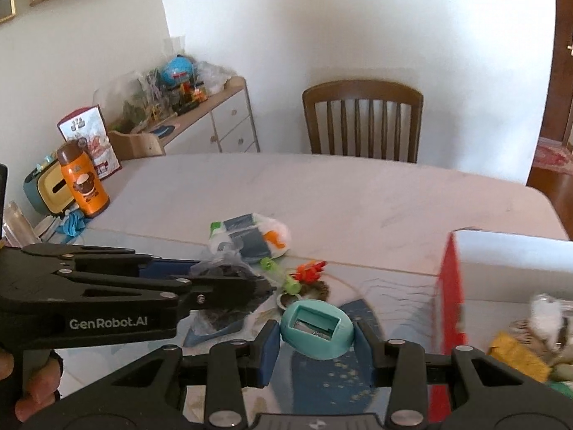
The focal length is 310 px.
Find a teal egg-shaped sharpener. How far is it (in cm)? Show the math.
Position in the image: (318, 336)
Edges: (305, 355), (330, 305)
Size in the image = √((330 − 305)² + (355 − 305)²) = 56 px
Real size ≈ 2.6 cm
Distance = focal length × real size / size in the image = 310 × 2.6 / 56 = 14.4 cm
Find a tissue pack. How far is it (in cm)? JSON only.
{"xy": [249, 236], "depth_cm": 42.8}
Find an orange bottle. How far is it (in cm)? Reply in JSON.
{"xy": [84, 180], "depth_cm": 55.5}
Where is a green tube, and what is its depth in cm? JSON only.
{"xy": [280, 274], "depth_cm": 40.4}
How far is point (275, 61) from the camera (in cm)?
111.5
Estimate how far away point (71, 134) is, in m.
0.643
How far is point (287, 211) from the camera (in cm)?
52.9
